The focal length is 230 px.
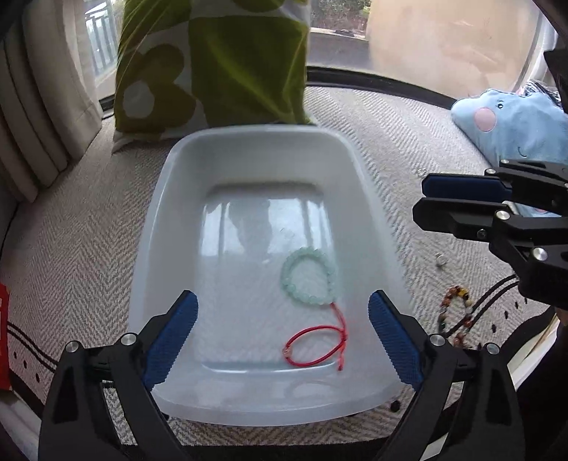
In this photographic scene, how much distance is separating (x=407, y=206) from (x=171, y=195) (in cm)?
30.4

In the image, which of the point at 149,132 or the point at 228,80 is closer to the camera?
the point at 228,80

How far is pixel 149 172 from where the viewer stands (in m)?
0.298

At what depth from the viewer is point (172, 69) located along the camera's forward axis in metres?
0.250

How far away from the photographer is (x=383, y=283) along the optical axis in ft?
0.555

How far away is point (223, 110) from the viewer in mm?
302

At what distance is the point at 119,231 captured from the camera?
0.804 feet

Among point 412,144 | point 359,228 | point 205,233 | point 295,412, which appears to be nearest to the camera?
point 295,412

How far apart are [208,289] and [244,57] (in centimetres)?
31.3

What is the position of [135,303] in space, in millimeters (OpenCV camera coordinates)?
(-114, 56, 141)

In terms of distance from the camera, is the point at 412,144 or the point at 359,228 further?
the point at 412,144

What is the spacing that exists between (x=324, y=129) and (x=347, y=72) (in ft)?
1.279

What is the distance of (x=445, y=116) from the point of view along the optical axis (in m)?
0.484

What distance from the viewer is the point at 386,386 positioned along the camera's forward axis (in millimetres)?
123

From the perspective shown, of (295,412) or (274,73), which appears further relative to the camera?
(274,73)

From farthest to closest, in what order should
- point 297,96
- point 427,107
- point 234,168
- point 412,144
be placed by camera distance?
point 427,107 → point 412,144 → point 297,96 → point 234,168

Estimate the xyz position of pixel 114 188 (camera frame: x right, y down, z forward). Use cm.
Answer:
(-26.7, -6.7, 28.1)

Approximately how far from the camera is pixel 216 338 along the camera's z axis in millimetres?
194

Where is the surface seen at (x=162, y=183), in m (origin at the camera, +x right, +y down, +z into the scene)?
(-0.121, -0.047, 0.200)

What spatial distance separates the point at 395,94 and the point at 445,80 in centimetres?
25.7

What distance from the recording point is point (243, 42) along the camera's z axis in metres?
0.242

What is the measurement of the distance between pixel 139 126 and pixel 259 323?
1.211ft

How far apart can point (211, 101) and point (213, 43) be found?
0.313 ft
